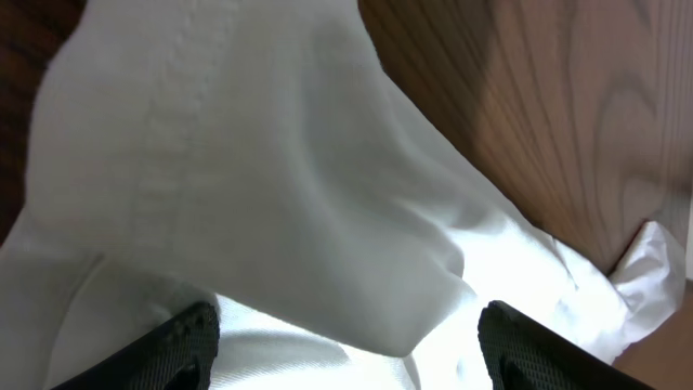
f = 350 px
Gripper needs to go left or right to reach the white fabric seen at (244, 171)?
Left
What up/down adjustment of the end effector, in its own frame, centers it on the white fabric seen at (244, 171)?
1.6 in up
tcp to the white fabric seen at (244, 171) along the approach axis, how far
0.2 in
